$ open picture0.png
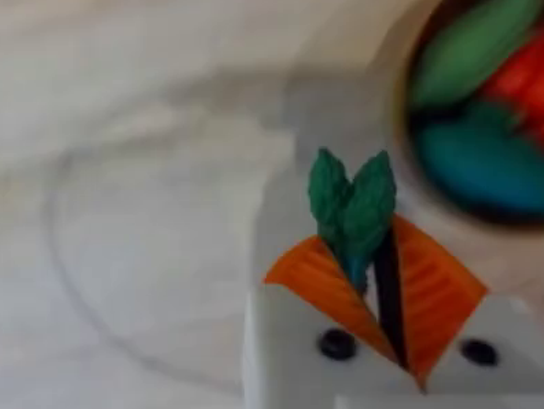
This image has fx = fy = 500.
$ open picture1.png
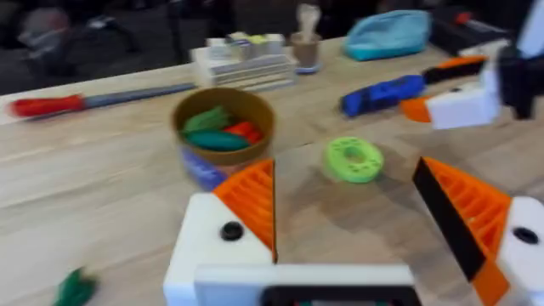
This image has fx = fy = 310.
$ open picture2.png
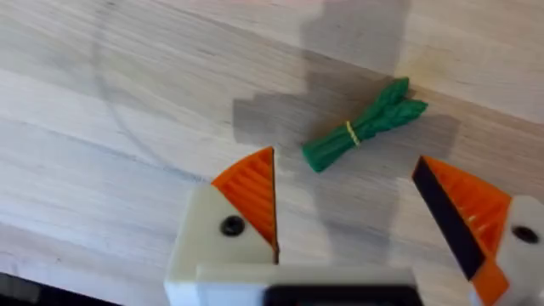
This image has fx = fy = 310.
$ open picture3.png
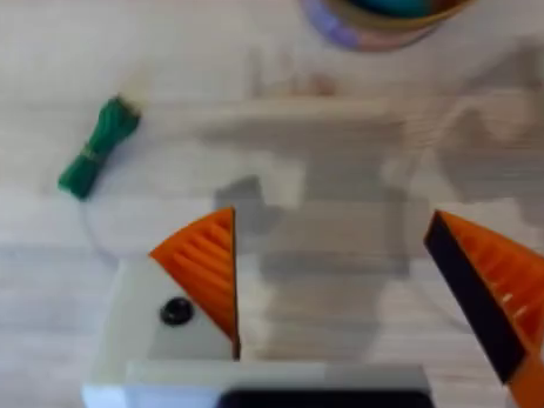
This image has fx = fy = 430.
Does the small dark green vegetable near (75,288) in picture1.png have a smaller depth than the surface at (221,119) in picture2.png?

no

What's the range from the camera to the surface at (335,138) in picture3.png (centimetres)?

approximately 38.1 centimeters

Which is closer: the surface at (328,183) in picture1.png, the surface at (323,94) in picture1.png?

the surface at (328,183) in picture1.png

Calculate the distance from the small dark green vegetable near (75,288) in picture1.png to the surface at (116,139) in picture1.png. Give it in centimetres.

approximately 25.1 centimeters

